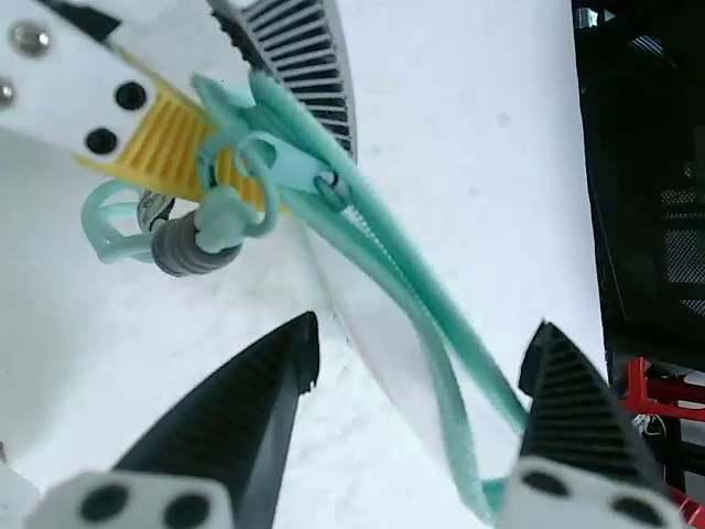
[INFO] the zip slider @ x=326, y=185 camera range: 11.4 cm
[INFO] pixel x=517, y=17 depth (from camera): 41.1 cm
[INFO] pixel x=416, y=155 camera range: 35.2 cm
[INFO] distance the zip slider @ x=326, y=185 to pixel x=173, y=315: 17.6 cm
